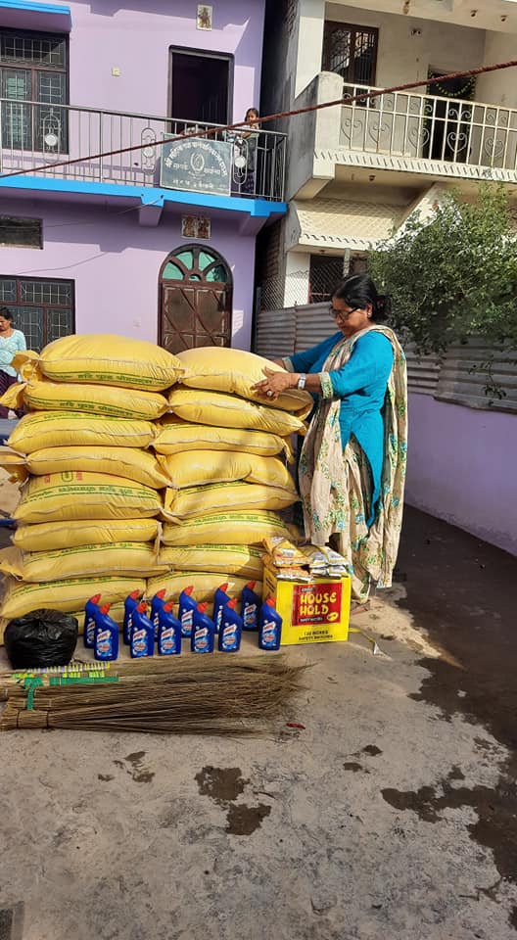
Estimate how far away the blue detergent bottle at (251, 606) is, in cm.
317.2
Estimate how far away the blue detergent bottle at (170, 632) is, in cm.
284.0
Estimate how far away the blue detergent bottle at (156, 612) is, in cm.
291.6
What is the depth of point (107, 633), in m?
2.744
